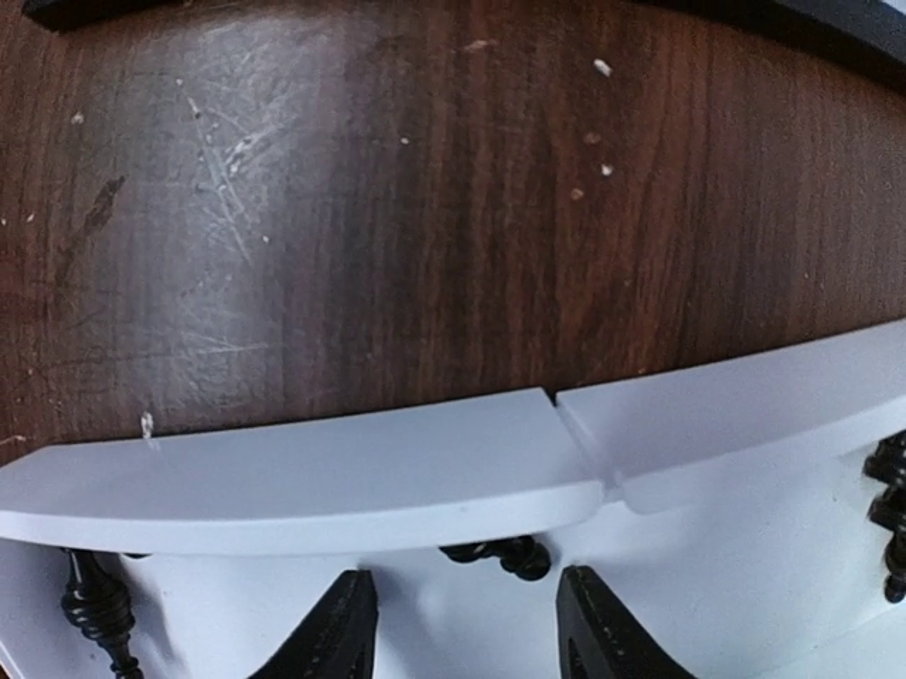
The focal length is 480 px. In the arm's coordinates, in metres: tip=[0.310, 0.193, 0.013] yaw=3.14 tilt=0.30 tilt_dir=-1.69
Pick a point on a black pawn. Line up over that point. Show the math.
Black pawn: pixel (95, 601)
Going straight down, the gripper lands at: (467, 589)
Error right in the picture ≈ -0.090 m
Error up in the picture ≈ -0.006 m
Picture right, in the arm's axes = (cos(yaw), sin(yaw)) = (cos(3.14), sin(3.14)) = (-1.000, 0.002)
Picture up, in the arm's axes = (-sin(yaw), cos(yaw)) = (-0.002, -1.000)
Move = error right × picture right + error up × picture up = -0.090 × (-1.000, 0.002) + (-0.006) × (-0.002, -1.000) = (0.090, 0.006) m
Target = tip + move = (0.310, 0.193) + (0.090, 0.006) = (0.400, 0.199) m
Length of the move = √(0.090² + 0.006²) = 0.090 m
Lined up to begin with (within 0.02 m)? 0.090 ≥ 0.02, so no
